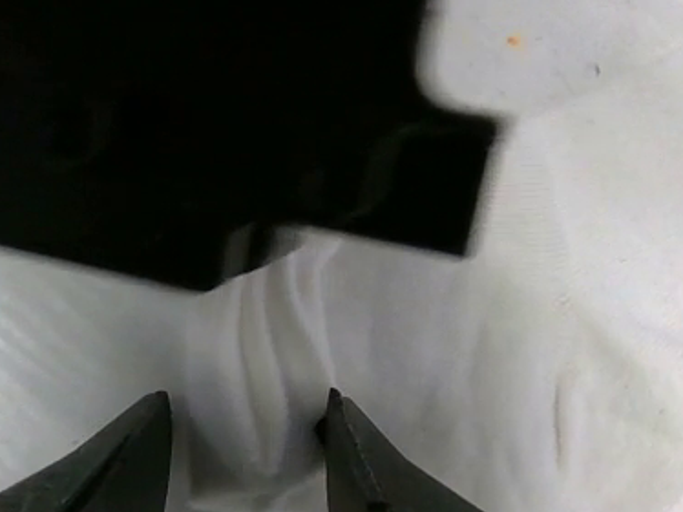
Quick one: depth of the point at (546, 269) in inches? A rough figure will do.
=> About 7 in
Which is nearer in depth, the point at (364, 300) or the point at (360, 419)?
=> The point at (360, 419)
What's the 3D distance the point at (366, 355) to the point at (121, 406) in inches? A rough figure will do.
=> About 2 in
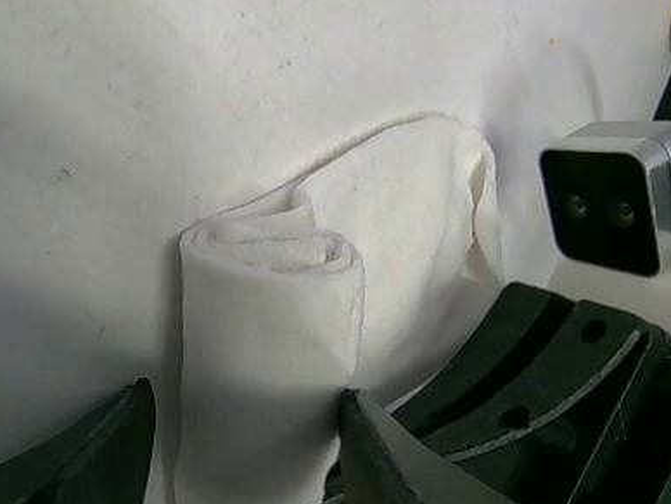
Quick one: depth of the point at (571, 385) in inches? A rough figure will do.
=> About 7 in
Which is nearer in depth, the point at (109, 155) or the point at (436, 293)?
=> The point at (109, 155)
What's the 3D distance the point at (147, 215) to the point at (600, 25) in inches? A rough figure will do.
=> About 11 in
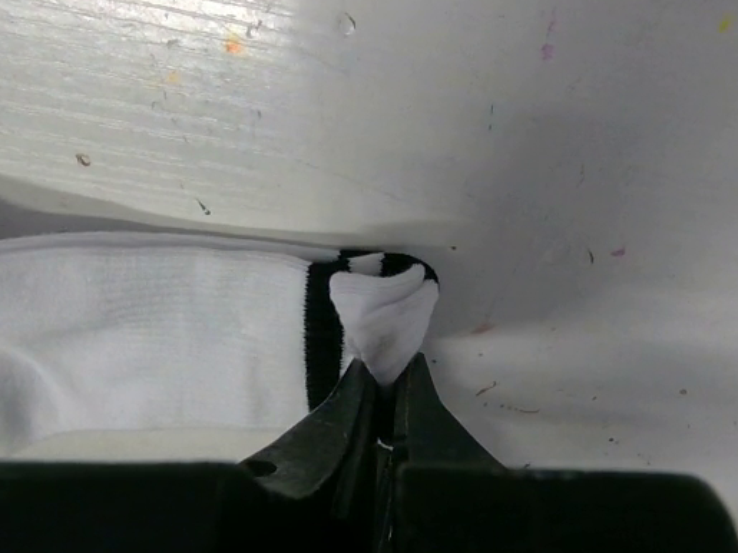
Quick one: depth of the point at (671, 287) in inches? A rough figure will do.
=> About 6 in
Which is nearer in depth, the point at (593, 331) or the point at (138, 545)?
=> The point at (138, 545)
What's the 3D distance the point at (648, 65) to the point at (138, 545) in inches? A rough figure will do.
=> About 4 in
